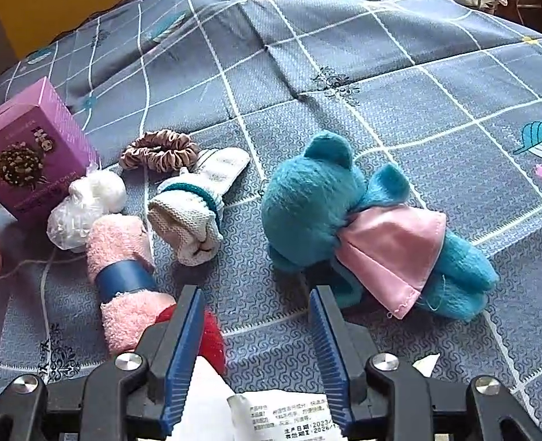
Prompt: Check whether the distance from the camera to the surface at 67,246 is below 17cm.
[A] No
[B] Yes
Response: A

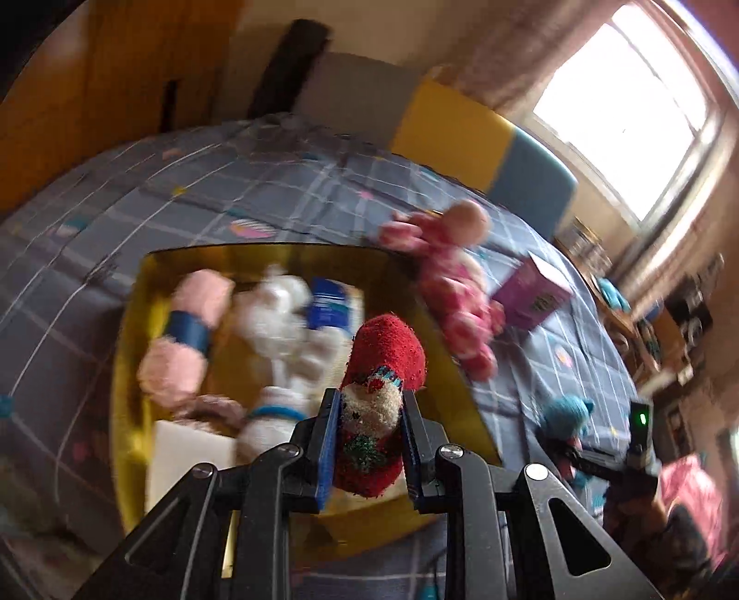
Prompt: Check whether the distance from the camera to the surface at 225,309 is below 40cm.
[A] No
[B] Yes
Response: B

